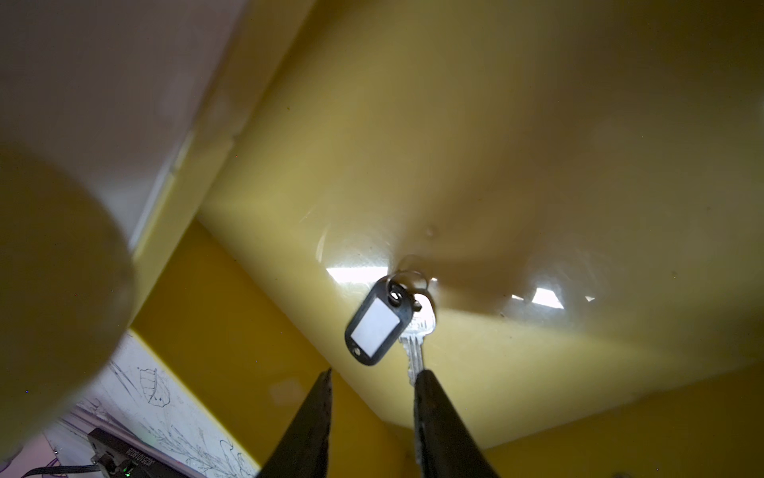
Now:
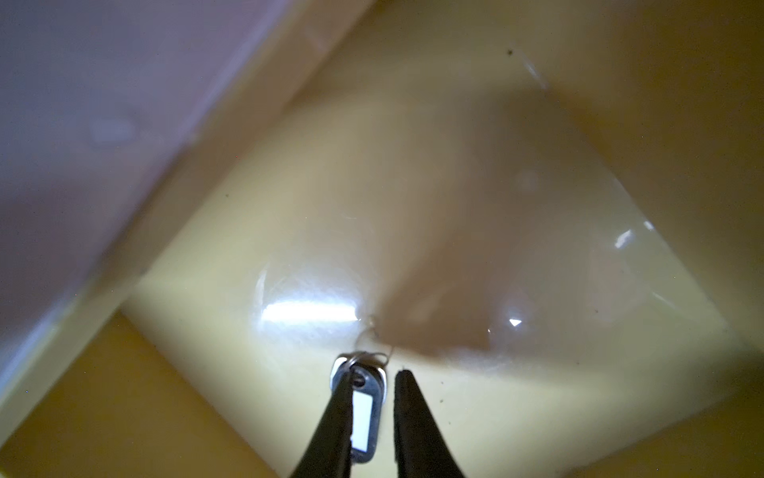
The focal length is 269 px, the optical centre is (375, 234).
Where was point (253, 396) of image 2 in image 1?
[314, 308]
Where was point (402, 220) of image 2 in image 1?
[459, 131]
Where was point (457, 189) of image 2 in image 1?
[523, 91]
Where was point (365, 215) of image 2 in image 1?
[419, 128]
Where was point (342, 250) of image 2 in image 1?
[396, 167]
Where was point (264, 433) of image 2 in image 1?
[325, 342]
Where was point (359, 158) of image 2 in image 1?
[415, 64]
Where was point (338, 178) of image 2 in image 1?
[393, 89]
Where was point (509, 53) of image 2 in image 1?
out of view
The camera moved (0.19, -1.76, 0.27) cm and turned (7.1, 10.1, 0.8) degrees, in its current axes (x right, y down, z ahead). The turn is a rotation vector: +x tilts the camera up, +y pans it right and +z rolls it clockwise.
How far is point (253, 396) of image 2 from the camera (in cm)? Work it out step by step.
In image 1: (314, 308)
Lens distortion: small, but non-square pixels can throw off triangulation
Depth ≈ 13.1 cm
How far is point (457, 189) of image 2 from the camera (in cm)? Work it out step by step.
In image 1: (523, 91)
Lens distortion: small, but non-square pixels can throw off triangulation
Depth ≈ 9.8 cm
